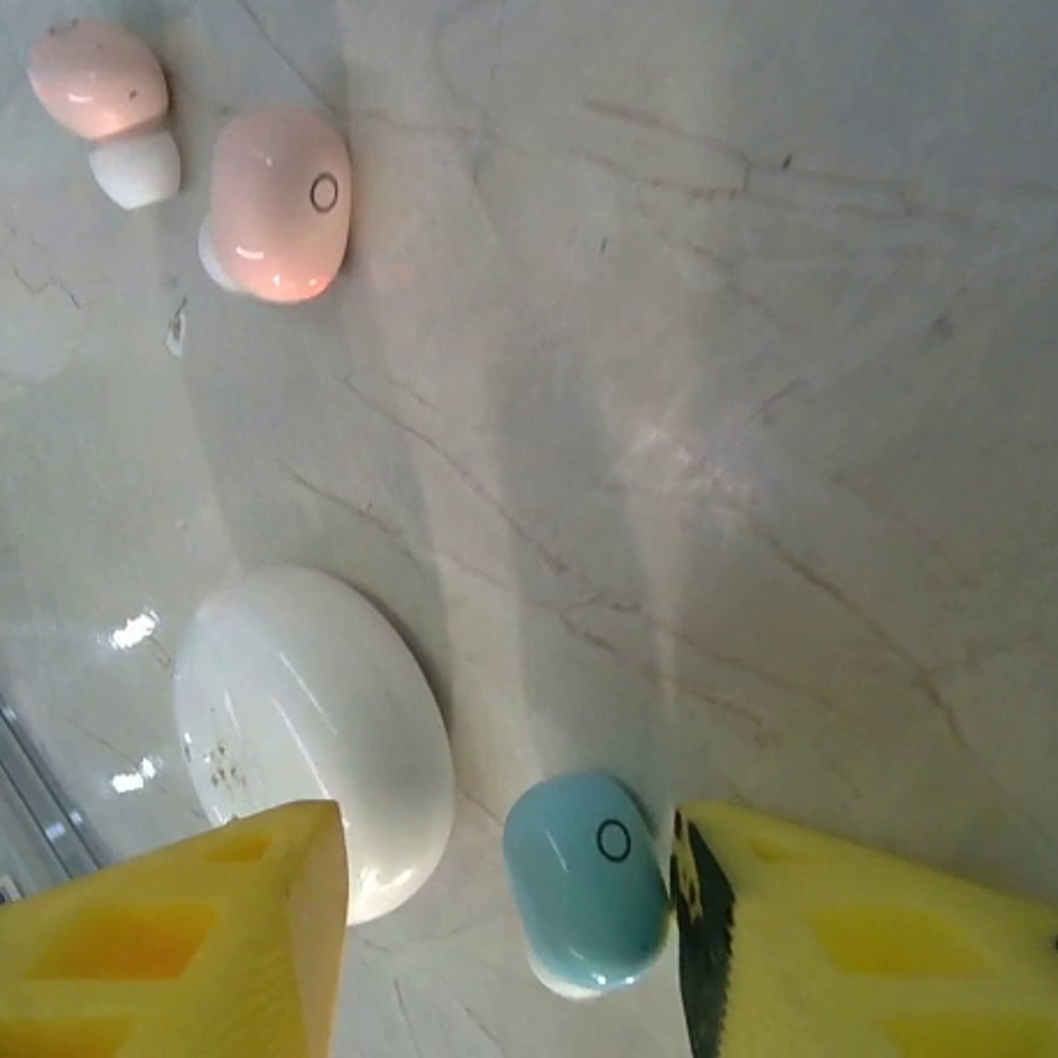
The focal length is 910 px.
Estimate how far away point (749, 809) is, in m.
0.086
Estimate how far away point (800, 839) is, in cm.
7.9
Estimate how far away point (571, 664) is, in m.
0.100
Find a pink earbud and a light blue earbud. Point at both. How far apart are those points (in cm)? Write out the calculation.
Pink earbud: pixel (278, 206), depth ≈ 9.9 cm
Light blue earbud: pixel (585, 881), depth ≈ 9.0 cm
Gap across the image ≈ 7.7 cm
Depth gap = 9.9 - 9.0 = 0.9 cm
Distance = sqrt(gap across the image^2 + depth gap^2) = sqrt(7.7^2 + 0.9^2) = 7.8 cm
